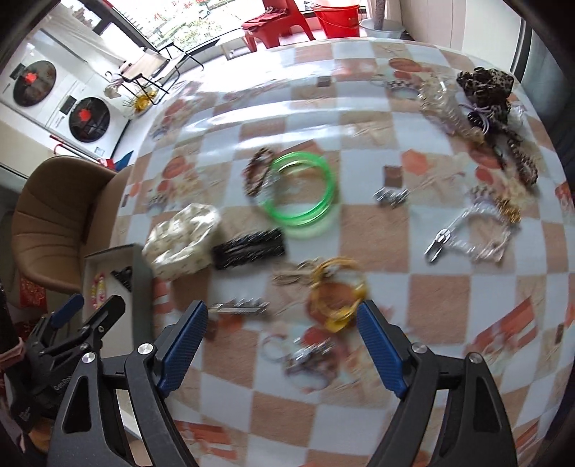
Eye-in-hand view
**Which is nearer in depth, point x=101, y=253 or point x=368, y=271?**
point x=368, y=271

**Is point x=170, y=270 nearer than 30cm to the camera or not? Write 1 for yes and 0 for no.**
1

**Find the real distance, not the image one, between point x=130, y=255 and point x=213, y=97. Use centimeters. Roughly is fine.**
30cm

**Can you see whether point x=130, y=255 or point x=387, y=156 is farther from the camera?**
point x=130, y=255

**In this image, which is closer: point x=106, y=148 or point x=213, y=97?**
point x=213, y=97

